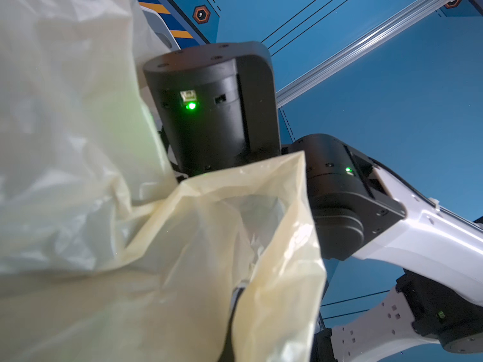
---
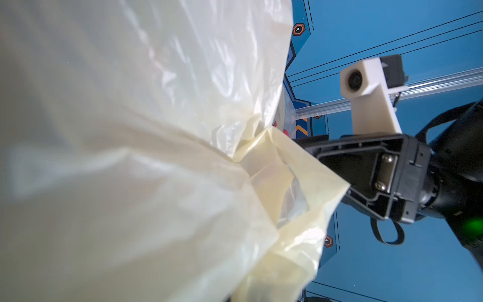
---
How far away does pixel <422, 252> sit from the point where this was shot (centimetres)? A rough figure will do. about 58 cm
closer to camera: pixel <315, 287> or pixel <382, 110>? pixel <382, 110>
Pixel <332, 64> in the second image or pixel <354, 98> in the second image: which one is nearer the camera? pixel <354, 98> in the second image
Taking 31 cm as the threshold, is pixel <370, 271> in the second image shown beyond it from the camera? yes
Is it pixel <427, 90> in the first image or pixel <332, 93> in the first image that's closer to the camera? pixel <427, 90> in the first image
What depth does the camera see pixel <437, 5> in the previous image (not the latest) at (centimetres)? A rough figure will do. about 67 cm
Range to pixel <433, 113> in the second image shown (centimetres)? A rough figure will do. about 69 cm
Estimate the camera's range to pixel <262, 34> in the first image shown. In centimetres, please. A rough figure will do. about 67 cm
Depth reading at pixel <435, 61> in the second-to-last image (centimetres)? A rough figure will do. about 68 cm
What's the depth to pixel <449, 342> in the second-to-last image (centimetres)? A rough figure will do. about 23 cm
